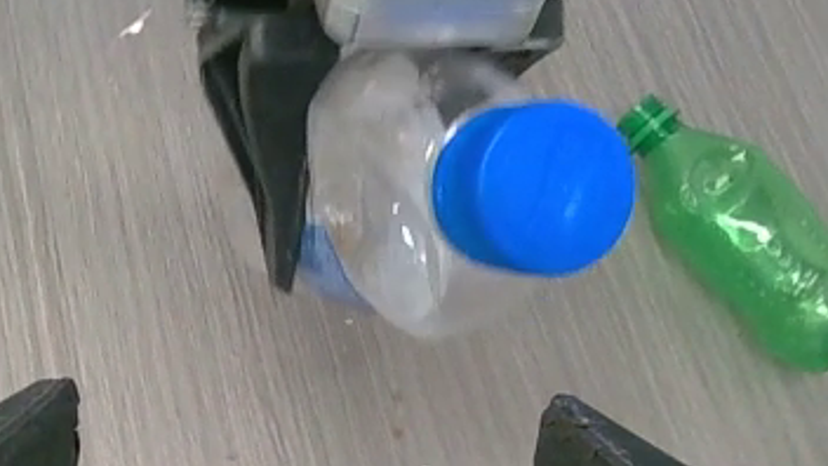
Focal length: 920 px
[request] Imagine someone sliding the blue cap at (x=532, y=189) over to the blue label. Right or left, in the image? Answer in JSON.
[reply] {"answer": "left"}
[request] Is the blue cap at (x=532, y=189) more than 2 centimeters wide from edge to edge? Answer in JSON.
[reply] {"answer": true}
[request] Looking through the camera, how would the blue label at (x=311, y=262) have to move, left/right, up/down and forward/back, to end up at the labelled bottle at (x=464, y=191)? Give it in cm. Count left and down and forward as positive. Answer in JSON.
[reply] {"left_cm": -2.7, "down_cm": -0.7, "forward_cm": -14.6}
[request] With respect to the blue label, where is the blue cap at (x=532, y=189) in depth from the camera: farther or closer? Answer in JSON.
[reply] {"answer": "closer"}
